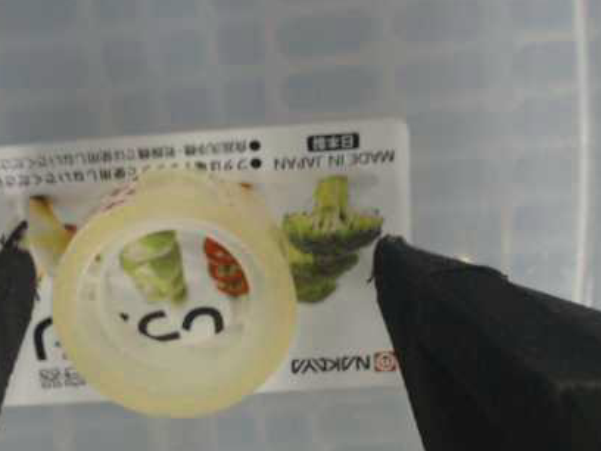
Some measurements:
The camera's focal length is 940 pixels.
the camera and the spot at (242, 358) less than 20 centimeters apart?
yep
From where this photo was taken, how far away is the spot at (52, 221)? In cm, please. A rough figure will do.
17 centimeters
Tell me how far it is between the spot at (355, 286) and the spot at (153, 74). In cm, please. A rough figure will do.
5 centimeters
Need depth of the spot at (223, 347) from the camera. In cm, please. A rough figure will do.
18 centimeters
